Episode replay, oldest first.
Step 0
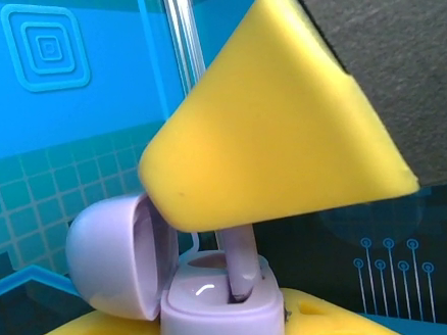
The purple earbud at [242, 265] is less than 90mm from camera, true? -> yes
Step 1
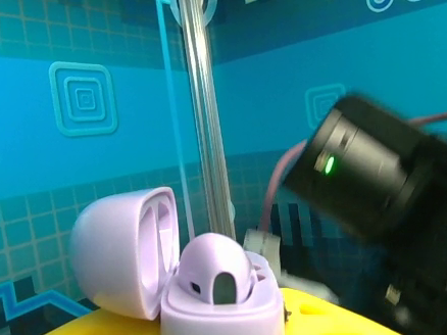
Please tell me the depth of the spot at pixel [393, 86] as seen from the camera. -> It's 642mm away.
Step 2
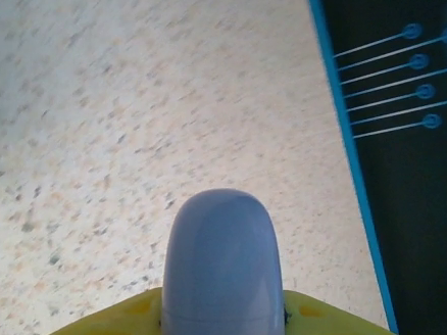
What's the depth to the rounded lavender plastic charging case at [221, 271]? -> The depth is 62mm.
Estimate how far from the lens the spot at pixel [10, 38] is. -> Around 160mm.
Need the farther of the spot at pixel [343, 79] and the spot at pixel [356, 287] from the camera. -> It's the spot at pixel [343, 79].
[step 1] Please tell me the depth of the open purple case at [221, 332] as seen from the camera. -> I'd say 54mm.
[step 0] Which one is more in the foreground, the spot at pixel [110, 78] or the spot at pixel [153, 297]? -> The closer one is the spot at pixel [153, 297].
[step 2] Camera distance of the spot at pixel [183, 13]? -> That's 258mm.
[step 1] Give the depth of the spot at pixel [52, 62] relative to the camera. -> Roughly 592mm.
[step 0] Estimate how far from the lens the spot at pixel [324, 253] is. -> 728mm, roughly.
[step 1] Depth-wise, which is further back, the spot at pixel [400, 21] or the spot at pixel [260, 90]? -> The spot at pixel [260, 90] sits farther back.
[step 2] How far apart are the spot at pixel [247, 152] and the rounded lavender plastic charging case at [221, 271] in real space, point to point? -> Around 234mm, point to point.
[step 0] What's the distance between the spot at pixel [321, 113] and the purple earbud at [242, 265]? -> 28mm
